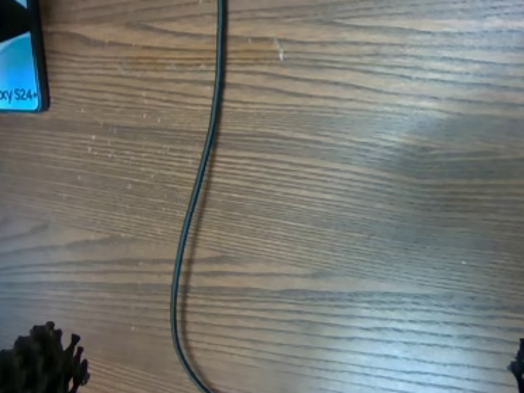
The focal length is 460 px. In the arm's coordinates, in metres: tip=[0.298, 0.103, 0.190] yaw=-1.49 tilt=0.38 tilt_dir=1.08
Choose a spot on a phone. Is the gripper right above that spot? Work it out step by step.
Phone: at (10, 69)
Where the gripper would land: (411, 179)
Error right in the image ≈ -0.312 m
Error up in the image ≈ 0.068 m
Image right, in the arm's axes = (cos(yaw), sin(yaw)) = (cos(-1.49), sin(-1.49)) = (0.081, -0.997)
Image up, in the arm's axes = (-sin(yaw), cos(yaw)) = (0.997, 0.081)
Move = error right × image right + error up × image up = -0.312 × (0.081, -0.997) + 0.068 × (0.997, 0.081) = (0.043, 0.317) m
New position = tip + move = (0.298, 0.103) + (0.043, 0.317) = (0.341, 0.420) m
Length of the move = √(0.043² + 0.317²) = 0.320 m
Lined up (within 0.02 m)? 0.320 ≥ 0.02, so no
